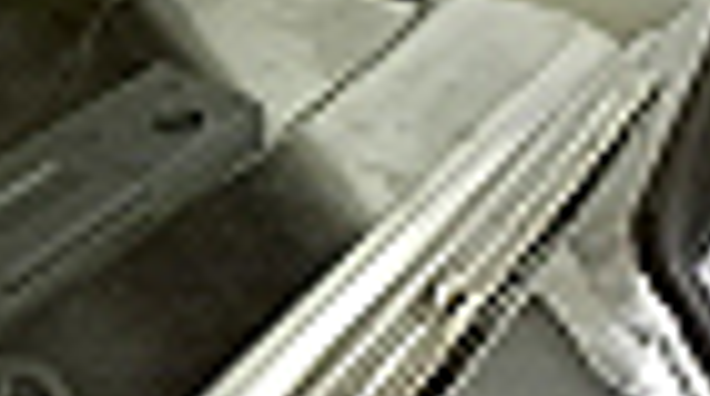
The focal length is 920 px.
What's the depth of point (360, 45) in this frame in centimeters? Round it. 59
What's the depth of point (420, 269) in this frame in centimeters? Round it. 42
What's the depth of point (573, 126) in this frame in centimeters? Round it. 55
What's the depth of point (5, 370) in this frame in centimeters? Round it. 31
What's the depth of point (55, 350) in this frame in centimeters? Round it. 34
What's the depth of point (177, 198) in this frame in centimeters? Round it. 42
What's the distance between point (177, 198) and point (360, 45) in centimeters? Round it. 21
